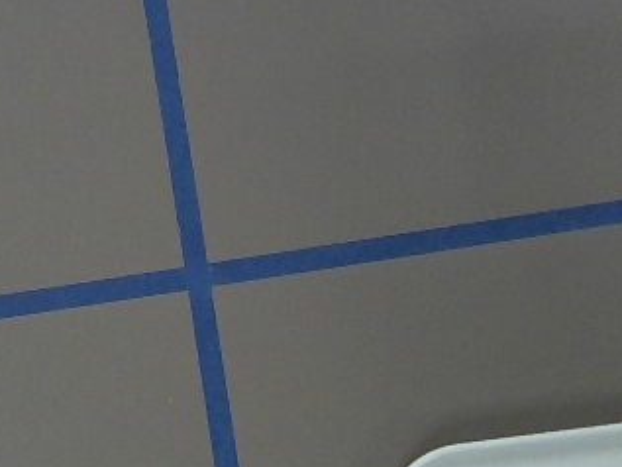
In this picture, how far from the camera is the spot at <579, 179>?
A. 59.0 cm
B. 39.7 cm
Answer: B.
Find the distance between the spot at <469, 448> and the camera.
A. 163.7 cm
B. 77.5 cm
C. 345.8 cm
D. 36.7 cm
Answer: D.
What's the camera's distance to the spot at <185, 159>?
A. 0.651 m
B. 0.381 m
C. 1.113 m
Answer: B.
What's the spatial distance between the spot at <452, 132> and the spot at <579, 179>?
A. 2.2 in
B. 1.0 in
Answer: A.
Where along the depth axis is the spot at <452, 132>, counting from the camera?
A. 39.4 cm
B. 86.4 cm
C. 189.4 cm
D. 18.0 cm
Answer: A.
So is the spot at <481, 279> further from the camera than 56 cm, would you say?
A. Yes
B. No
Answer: B.
